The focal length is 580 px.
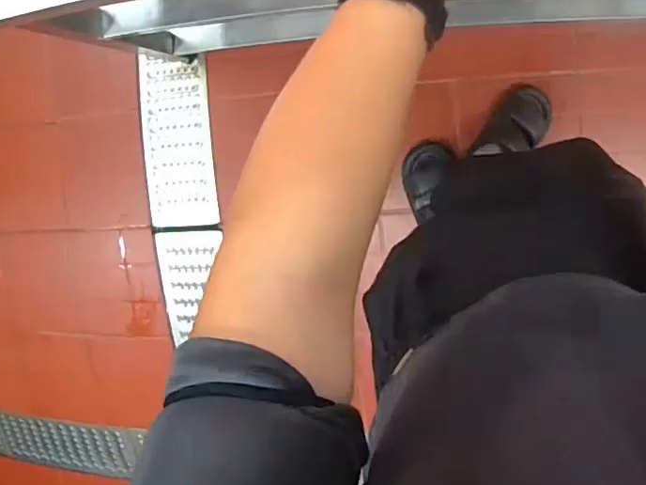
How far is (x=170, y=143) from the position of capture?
4.799 ft

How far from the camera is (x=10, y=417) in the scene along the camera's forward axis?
1815 millimetres

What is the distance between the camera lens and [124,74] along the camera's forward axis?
1.451 metres

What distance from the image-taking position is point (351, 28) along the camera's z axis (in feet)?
0.989

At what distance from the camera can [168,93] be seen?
1.426m

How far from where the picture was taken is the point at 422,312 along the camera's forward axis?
1.799ft

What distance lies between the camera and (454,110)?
4.534 ft
